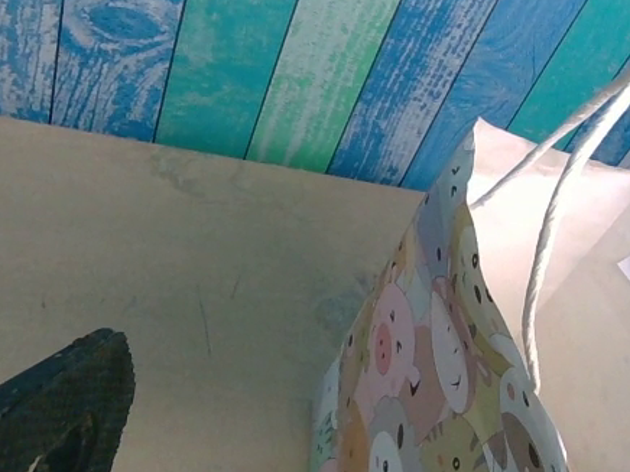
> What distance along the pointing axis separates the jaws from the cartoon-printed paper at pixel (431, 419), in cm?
8
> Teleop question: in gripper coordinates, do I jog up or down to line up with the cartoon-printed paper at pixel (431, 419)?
down
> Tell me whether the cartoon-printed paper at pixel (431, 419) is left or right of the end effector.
right
